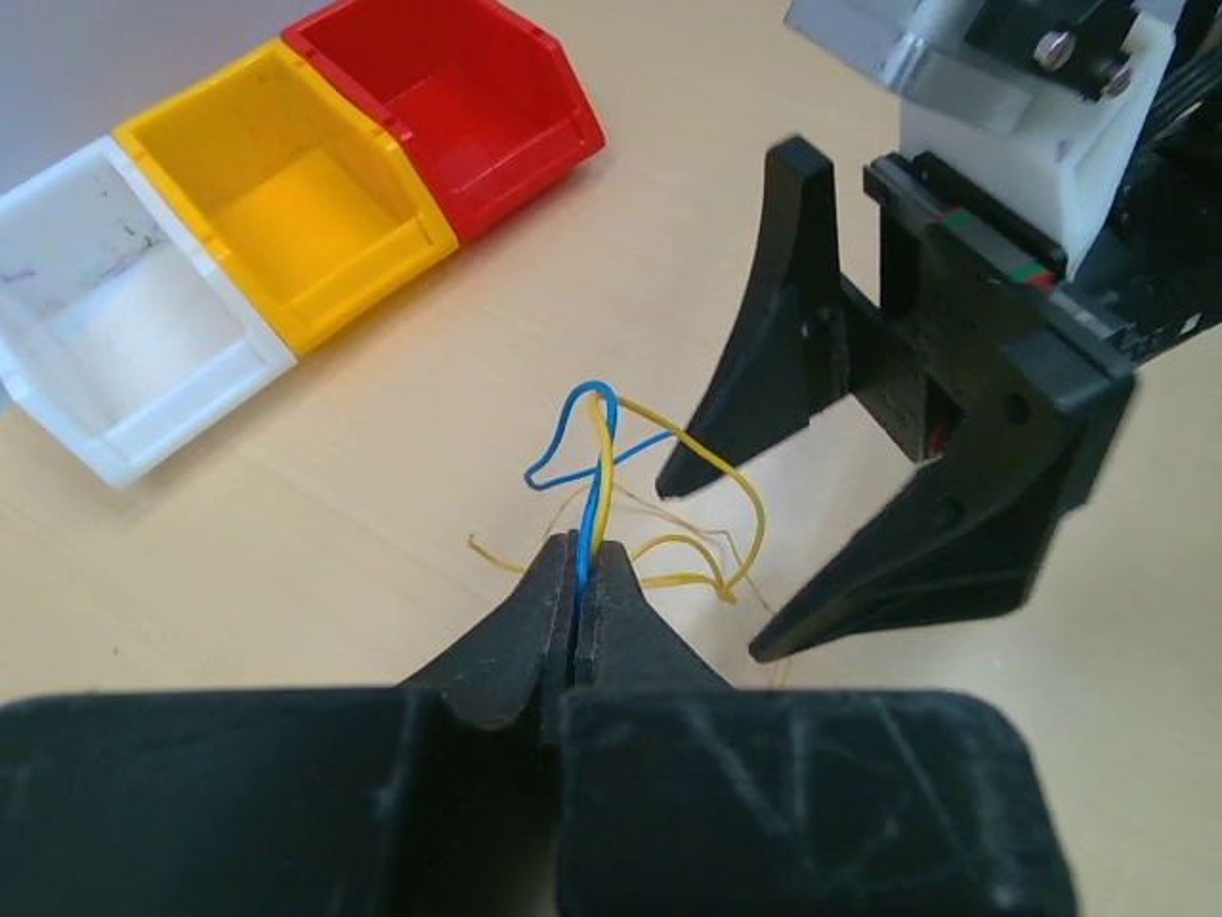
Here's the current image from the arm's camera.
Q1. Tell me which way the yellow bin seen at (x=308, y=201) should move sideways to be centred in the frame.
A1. right

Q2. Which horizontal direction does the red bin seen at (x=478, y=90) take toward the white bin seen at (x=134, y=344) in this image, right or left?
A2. left

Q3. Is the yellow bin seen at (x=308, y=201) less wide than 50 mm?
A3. no

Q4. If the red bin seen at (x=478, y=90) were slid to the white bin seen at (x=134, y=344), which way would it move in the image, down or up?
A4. down

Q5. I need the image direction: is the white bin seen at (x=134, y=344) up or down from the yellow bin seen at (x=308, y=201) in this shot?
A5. down

